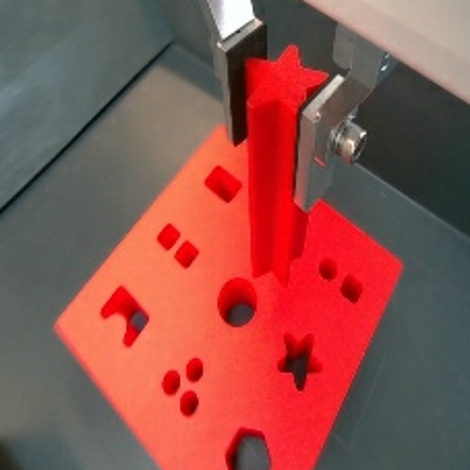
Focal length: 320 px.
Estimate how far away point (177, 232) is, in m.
0.33
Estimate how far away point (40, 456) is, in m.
0.29
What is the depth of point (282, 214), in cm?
15.1
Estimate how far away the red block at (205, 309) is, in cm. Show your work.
Physical span ≈ 23.0 cm
Endpoints: (120, 243), (336, 410)
Apparent span = sqrt((336 - 120)^2 + (410 - 243)^2) = 273 px
Distance from the camera = focal length * physical span / apparent span = 320 * 23.0 / 273 = 27.0 cm
